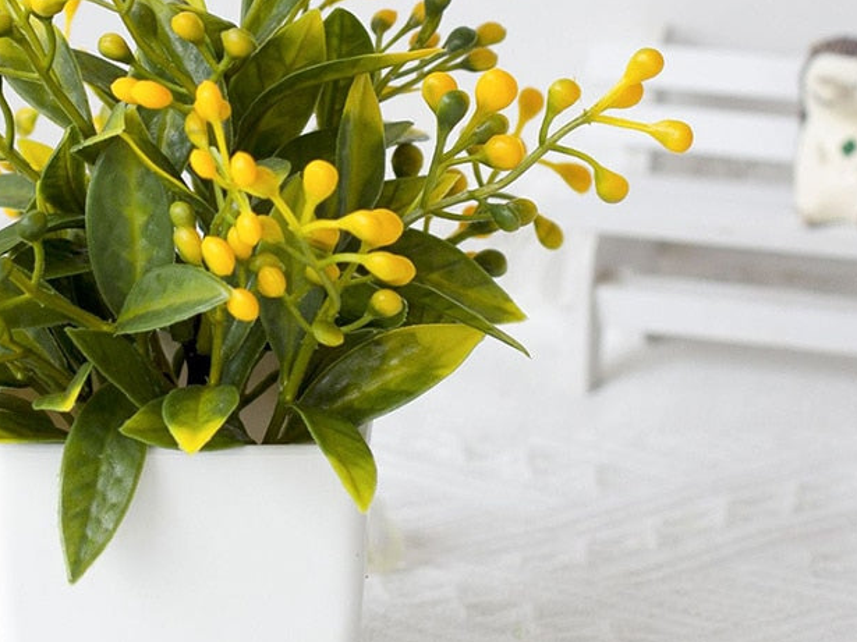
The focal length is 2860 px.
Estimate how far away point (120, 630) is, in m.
0.550
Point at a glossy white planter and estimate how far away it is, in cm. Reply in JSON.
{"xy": [179, 623], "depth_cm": 54.8}
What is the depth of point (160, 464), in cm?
53.8
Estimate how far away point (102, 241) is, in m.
0.541
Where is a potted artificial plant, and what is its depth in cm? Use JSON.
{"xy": [176, 277], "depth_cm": 52.8}
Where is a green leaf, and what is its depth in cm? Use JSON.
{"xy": [304, 91], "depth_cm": 56.2}
